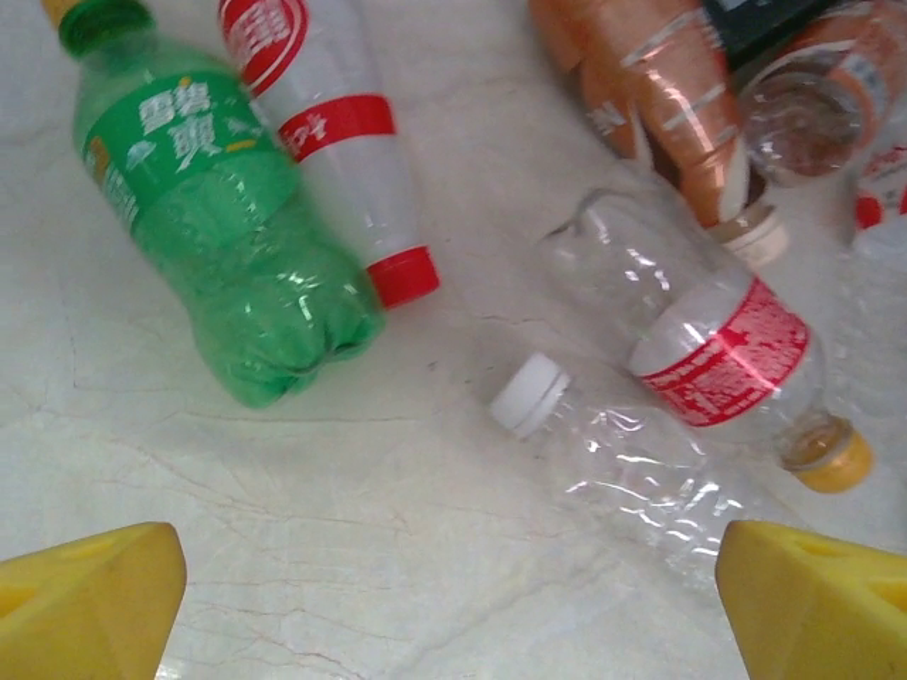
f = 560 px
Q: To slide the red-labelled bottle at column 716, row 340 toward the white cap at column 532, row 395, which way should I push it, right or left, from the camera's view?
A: Left
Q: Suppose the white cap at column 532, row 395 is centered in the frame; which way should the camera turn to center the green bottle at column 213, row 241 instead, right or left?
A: Left
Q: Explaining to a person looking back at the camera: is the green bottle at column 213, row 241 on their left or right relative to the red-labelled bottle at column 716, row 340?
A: Right
